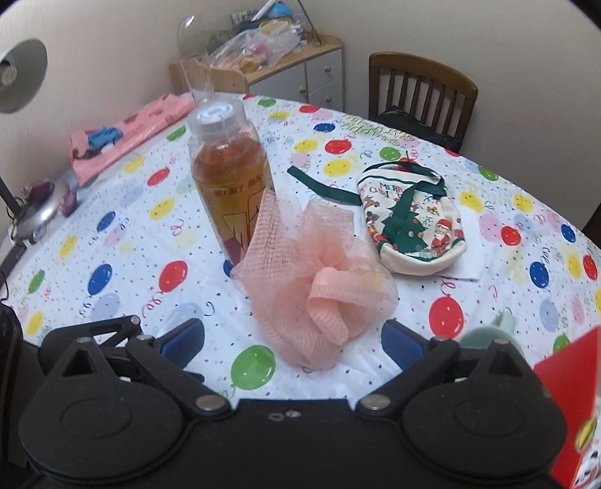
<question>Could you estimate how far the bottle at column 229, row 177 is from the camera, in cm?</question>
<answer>20 centimeters</answer>
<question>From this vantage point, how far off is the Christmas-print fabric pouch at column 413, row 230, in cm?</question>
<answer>30 centimeters</answer>
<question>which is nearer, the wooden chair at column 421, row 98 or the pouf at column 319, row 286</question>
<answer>The pouf</answer>
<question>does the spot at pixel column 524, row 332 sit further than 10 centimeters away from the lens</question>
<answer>Yes</answer>
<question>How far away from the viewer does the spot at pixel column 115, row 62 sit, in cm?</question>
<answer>54 centimeters</answer>
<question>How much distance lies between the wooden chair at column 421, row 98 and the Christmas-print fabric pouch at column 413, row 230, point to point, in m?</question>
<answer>0.92 meters</answer>
